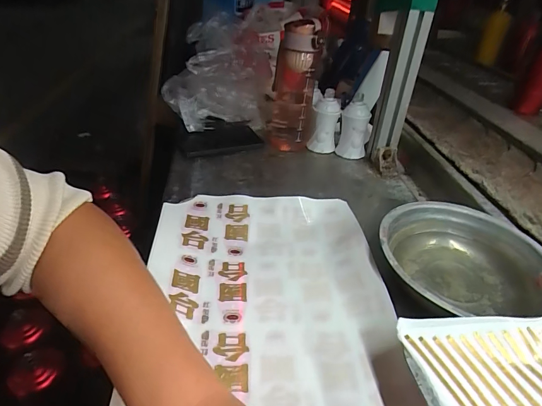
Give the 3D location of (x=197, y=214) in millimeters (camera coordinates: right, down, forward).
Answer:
(-104, 16, 496)

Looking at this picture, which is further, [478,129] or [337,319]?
[478,129]

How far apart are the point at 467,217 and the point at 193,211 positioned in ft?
1.252

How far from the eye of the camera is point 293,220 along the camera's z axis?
0.504 metres

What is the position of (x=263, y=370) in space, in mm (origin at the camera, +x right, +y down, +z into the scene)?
(-7, 159, 334)

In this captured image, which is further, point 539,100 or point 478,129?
point 539,100

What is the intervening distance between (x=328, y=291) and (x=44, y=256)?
0.291 metres

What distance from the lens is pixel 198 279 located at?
412mm

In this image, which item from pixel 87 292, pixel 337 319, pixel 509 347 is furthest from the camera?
pixel 337 319

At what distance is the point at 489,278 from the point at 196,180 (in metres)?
0.457

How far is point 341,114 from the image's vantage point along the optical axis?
690 millimetres

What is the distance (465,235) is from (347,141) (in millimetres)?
301

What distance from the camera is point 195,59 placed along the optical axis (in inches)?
29.80

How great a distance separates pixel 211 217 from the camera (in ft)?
1.627

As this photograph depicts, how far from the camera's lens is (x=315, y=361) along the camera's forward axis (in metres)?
0.341

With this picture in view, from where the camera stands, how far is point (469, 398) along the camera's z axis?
0.277 metres

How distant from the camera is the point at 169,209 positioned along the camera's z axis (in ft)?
1.595

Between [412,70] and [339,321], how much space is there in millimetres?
452

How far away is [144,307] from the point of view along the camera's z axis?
0.246 metres

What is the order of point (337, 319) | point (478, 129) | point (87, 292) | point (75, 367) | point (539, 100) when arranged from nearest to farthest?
1. point (87, 292)
2. point (337, 319)
3. point (75, 367)
4. point (478, 129)
5. point (539, 100)

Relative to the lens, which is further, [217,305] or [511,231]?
[511,231]

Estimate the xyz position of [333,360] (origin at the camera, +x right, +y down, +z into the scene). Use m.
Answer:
(0.061, 0.154, 0.344)

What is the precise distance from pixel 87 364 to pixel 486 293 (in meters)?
0.589
